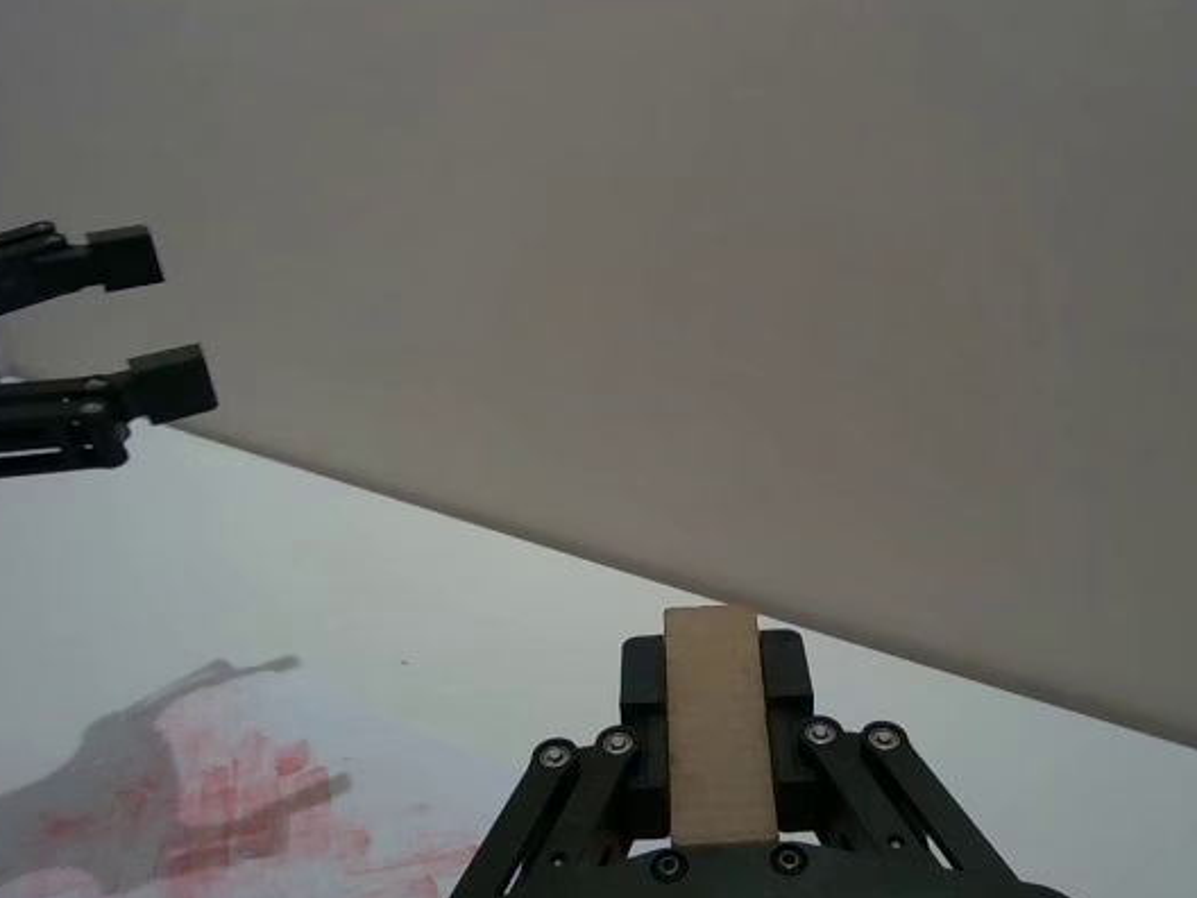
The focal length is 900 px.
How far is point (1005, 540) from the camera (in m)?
0.37
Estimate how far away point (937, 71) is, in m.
0.32
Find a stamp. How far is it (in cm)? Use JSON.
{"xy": [715, 751], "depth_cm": 14.5}
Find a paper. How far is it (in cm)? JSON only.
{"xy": [218, 851], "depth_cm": 32.2}
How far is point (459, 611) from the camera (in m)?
0.44
